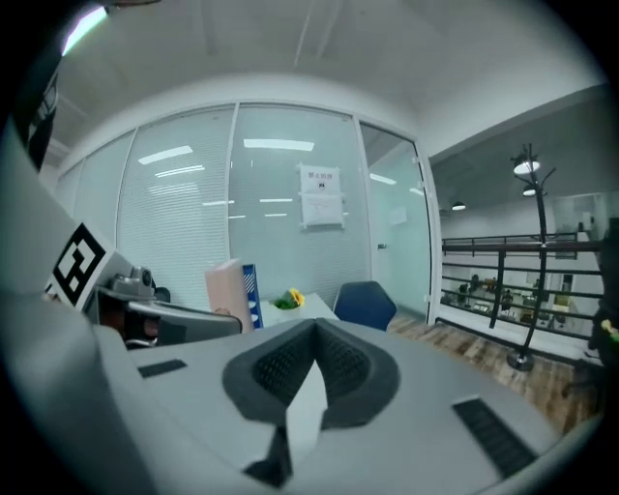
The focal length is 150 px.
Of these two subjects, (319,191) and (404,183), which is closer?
(319,191)

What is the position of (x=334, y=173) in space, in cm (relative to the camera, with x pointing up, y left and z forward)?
(57.9, -15.0, 107.7)

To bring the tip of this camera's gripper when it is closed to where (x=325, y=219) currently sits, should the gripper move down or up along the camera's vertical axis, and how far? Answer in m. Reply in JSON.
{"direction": "up", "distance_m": 0.249}

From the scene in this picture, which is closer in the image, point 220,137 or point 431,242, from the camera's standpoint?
point 220,137

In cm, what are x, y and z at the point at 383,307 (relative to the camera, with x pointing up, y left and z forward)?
(-41.9, -46.5, 89.8)

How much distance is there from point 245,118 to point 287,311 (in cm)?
144.1

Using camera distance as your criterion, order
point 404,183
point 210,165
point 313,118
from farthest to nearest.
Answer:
1. point 404,183
2. point 313,118
3. point 210,165

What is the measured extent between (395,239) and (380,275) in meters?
0.38

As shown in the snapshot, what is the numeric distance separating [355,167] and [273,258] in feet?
3.30

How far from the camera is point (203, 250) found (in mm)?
845

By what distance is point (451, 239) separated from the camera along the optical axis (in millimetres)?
2705

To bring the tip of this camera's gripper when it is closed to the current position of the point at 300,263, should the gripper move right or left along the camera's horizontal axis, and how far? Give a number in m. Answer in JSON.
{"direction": "left", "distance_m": 0.099}

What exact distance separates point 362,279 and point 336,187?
2.555ft

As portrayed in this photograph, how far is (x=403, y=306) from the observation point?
1440mm

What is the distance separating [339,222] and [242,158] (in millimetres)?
884

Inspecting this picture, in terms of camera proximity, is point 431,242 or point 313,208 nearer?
point 313,208

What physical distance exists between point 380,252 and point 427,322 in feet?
3.95

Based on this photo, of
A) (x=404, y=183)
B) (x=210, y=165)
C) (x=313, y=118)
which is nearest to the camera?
(x=210, y=165)

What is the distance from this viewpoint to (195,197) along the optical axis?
0.82m

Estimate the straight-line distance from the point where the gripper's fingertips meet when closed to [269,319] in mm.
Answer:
694

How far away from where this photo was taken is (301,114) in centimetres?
101.8

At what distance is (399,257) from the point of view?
52.32 inches

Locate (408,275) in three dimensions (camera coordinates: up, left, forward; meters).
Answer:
(-0.300, -0.983, 1.368)

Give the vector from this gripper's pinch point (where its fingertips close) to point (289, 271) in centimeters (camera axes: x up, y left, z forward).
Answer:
(-12.1, 17.3, 90.4)

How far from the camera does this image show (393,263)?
1.30 meters

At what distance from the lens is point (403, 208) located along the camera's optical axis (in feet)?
4.43

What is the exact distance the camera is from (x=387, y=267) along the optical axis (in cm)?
128.5
